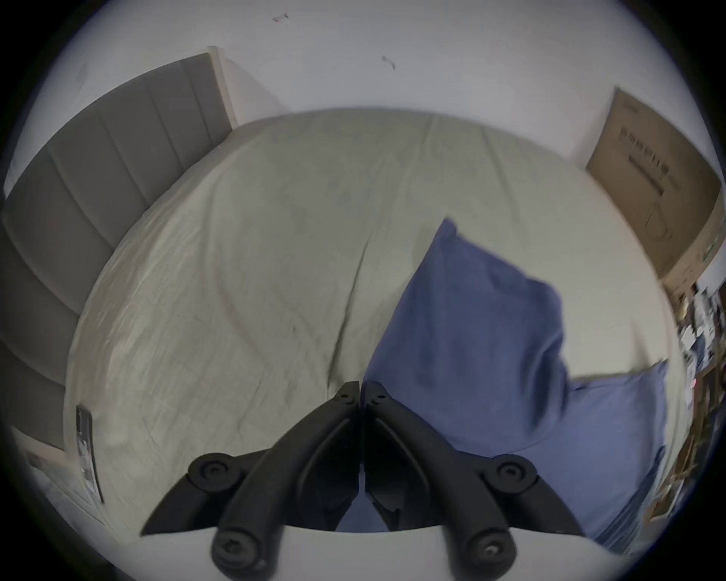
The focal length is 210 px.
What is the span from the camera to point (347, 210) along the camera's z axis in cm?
24.5

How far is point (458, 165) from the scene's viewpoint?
1.047 ft

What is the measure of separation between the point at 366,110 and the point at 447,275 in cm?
69.5

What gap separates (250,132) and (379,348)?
748 mm

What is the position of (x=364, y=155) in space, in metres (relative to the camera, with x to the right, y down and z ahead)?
(0.002, -0.238, 0.329)

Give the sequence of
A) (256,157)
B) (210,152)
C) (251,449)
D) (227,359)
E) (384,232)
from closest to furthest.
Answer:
(251,449)
(227,359)
(384,232)
(256,157)
(210,152)

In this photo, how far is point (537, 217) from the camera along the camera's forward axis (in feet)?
0.835

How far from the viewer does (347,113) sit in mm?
525

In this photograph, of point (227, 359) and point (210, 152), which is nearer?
point (227, 359)

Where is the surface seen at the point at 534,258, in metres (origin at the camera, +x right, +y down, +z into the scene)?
(0.213, -0.042, 0.211)

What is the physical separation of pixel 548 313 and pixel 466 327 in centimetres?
9.2

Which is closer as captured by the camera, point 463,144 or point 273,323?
point 273,323

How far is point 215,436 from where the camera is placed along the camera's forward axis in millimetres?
119

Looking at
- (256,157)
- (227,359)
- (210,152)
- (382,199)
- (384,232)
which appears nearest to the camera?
(227,359)

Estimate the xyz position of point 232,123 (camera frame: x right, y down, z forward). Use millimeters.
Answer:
(-506, -649, 557)

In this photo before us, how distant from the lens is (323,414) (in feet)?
0.256

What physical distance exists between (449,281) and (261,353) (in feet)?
0.572

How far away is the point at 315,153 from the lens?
1.120 ft

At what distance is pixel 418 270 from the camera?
0.641 ft

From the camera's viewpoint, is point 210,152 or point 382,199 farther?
point 210,152

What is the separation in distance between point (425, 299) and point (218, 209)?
1.037 feet

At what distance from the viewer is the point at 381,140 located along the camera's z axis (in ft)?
1.219

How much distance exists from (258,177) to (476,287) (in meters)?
0.364
